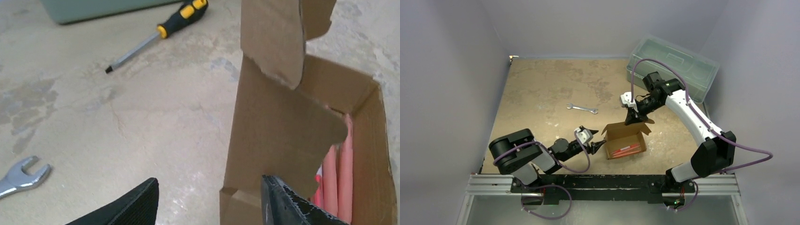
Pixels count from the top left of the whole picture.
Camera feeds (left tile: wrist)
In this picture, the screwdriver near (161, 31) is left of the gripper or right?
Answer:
left
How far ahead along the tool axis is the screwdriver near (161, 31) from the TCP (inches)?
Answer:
11.6
